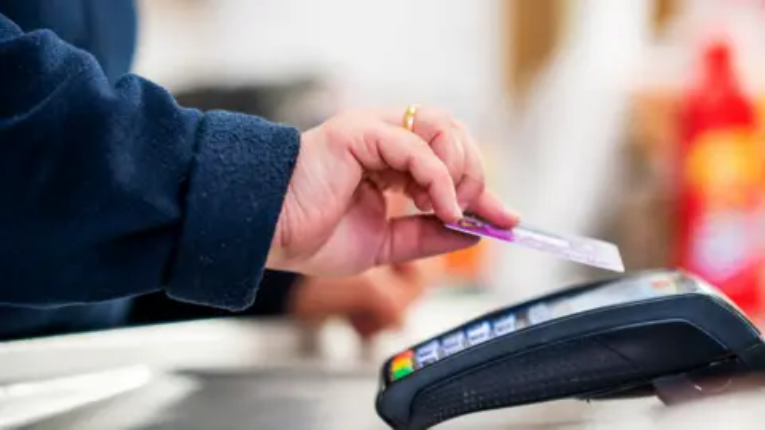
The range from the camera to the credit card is twenty-seven inches.
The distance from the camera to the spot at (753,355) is twenty-five inches.
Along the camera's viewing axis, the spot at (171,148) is twenty-four inches out.
